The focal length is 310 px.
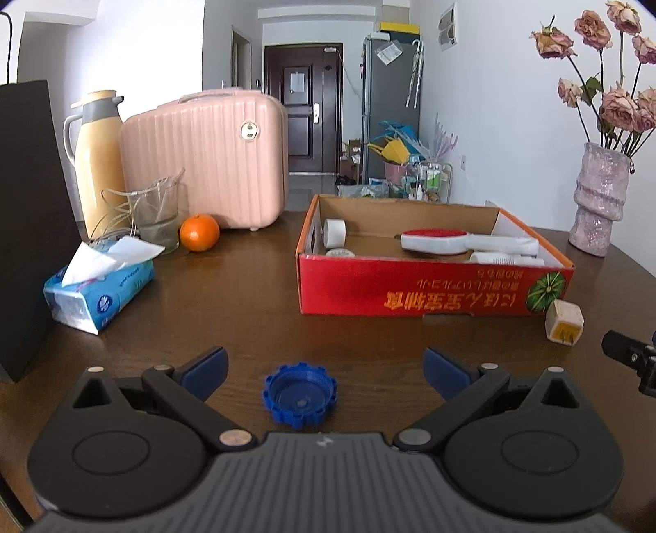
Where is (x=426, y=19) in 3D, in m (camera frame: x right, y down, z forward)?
(0.935, -2.365, 2.002)

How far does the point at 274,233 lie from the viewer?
51.7 cm

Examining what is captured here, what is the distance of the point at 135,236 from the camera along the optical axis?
1.461ft

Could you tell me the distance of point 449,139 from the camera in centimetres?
195.8

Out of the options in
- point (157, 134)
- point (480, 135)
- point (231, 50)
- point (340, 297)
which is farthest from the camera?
point (231, 50)

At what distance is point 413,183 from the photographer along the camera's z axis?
6.939ft

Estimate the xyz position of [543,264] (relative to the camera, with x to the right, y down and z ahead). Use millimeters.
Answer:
(253, -11, 291)

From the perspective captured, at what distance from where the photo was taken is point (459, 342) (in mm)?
284

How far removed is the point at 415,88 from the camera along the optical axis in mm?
2521

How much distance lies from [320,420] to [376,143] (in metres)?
2.89

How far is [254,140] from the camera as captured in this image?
17.38 inches

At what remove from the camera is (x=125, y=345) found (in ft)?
0.87

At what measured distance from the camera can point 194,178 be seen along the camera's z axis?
467 mm

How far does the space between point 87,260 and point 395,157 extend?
2.60 m

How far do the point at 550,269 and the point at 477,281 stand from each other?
0.10 meters

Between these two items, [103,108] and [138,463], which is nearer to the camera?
[138,463]

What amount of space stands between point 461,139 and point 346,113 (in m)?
2.99

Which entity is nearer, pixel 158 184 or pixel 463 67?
pixel 158 184

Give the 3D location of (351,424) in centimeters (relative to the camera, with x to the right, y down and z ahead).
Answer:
(1.8, 11.2, 20.7)

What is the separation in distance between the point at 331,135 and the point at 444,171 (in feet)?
9.66

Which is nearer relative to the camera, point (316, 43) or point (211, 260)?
point (211, 260)

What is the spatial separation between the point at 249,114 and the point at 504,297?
1.421 ft

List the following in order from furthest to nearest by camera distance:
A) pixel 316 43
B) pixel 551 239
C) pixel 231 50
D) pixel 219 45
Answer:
pixel 316 43 → pixel 231 50 → pixel 219 45 → pixel 551 239
